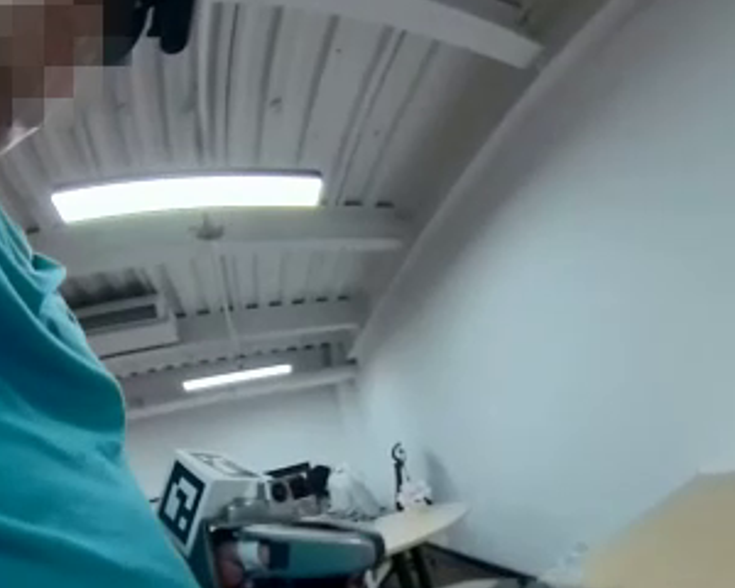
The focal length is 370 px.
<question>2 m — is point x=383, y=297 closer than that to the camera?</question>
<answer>No.</answer>
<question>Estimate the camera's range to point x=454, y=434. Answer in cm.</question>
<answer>Close to 249.6 cm.</answer>
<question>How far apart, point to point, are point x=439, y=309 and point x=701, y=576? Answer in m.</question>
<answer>2.303 m or so.</answer>
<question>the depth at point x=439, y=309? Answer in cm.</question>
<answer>It's roughly 258.2 cm from the lens.</answer>
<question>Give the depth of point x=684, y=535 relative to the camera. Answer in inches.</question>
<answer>18.4 in.</answer>
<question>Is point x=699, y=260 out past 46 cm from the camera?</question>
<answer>Yes.</answer>
